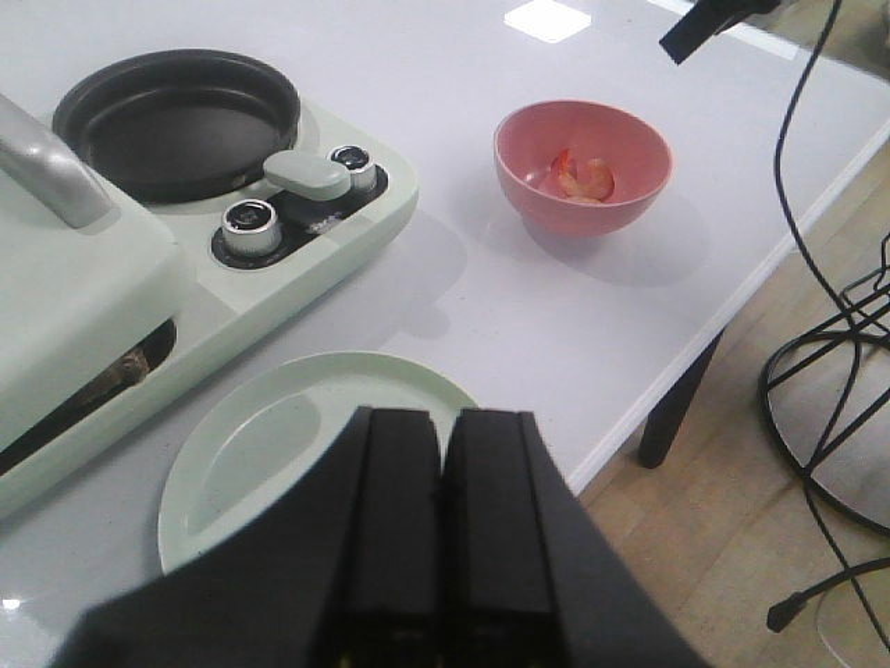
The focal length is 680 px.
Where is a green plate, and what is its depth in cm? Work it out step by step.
Position in the image: (237, 461)
Opposite edges: (161, 495), (441, 374)
Span in the image = √((441 - 161)² + (495 - 374)²) = 305 px
Physical span ≈ 16.5 cm
Distance = focal length × physical span / span in the image = 680 × 16.5 / 305 = 36.8 cm
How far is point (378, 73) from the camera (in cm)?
68.5
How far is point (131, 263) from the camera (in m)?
0.33
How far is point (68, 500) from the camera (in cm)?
37.1
